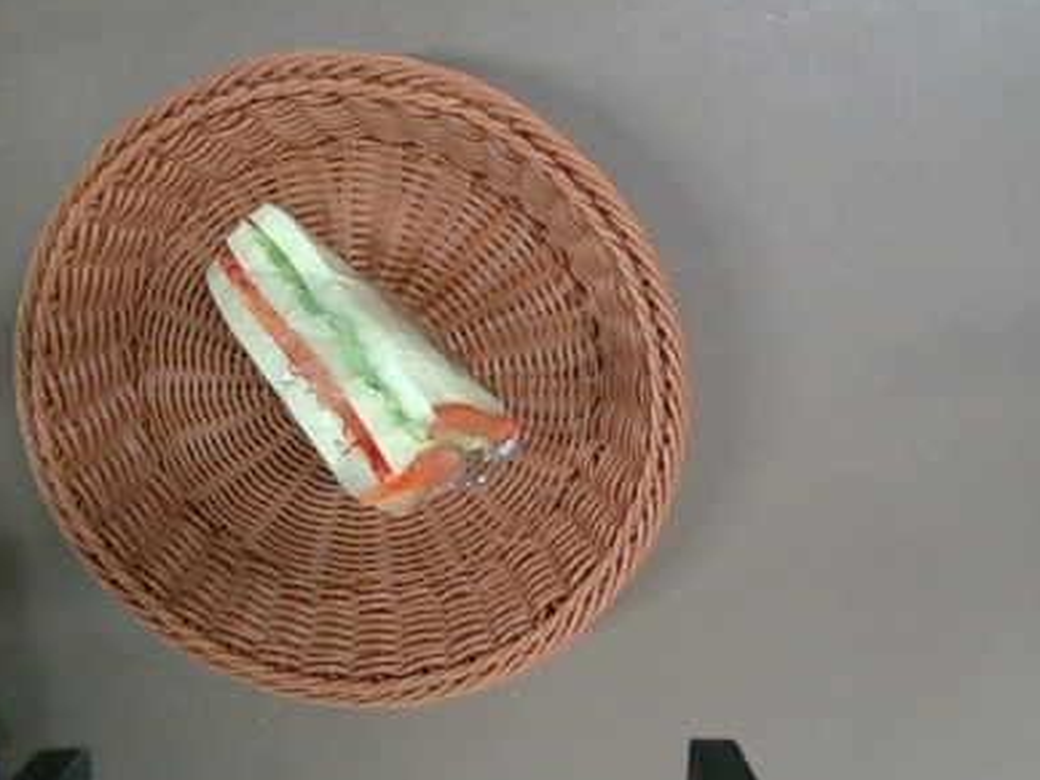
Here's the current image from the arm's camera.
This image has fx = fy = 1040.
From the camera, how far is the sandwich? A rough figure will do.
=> 16 inches.
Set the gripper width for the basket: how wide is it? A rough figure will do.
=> 11 inches.
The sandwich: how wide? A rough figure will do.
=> 2 inches.
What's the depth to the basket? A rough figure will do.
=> 19 inches.
